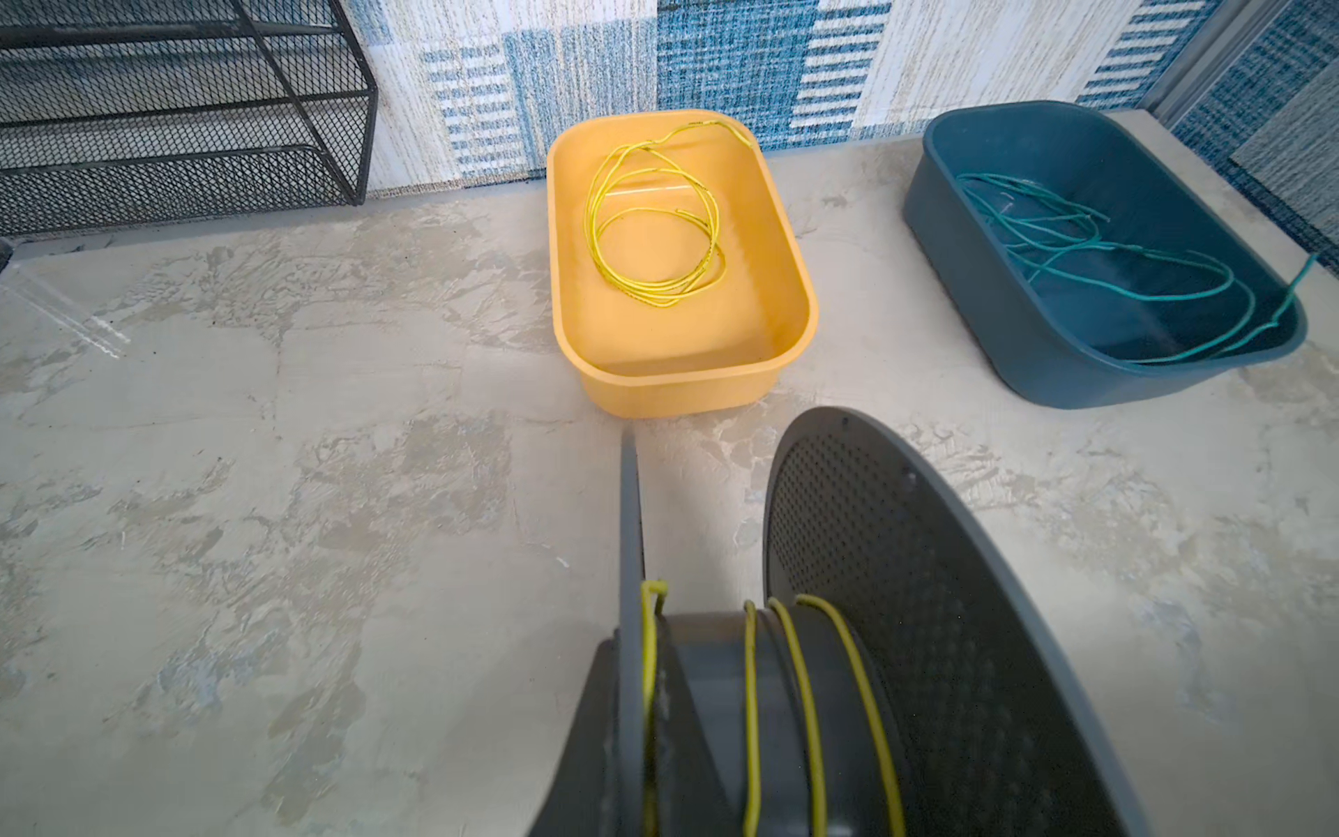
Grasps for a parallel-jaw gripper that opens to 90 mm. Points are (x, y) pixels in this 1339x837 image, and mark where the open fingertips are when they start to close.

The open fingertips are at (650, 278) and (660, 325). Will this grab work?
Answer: Yes

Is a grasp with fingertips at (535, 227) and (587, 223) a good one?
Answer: Yes

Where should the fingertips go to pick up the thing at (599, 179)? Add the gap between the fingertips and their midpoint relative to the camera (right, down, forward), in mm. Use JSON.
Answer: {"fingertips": [[663, 276], [675, 324]], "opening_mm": 47, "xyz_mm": [20, -78, 372]}

